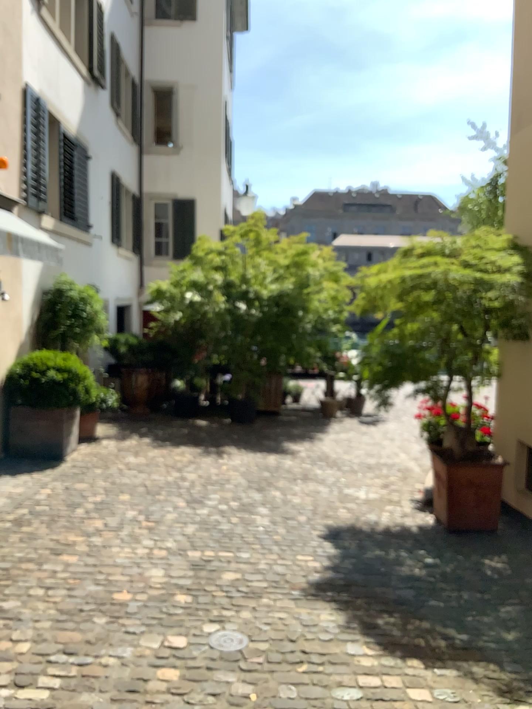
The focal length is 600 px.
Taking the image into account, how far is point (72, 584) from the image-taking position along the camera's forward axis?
10.9 ft

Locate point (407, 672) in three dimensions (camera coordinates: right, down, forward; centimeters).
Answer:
(61, 139, 260)

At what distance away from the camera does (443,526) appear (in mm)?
4758

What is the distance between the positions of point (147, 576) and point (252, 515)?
5.10ft

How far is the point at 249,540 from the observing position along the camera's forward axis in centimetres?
427

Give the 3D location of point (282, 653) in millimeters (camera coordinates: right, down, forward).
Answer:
(70, 1354, 2691)

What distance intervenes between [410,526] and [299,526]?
0.89 meters

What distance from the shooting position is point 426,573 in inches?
149

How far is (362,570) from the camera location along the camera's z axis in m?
3.76

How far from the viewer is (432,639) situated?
2906 millimetres

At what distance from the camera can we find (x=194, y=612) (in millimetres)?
3051

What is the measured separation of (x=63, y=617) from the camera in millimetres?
2939

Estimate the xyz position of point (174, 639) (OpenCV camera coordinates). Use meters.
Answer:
(-0.43, 1.32, 2.76)

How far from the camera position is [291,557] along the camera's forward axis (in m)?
3.96
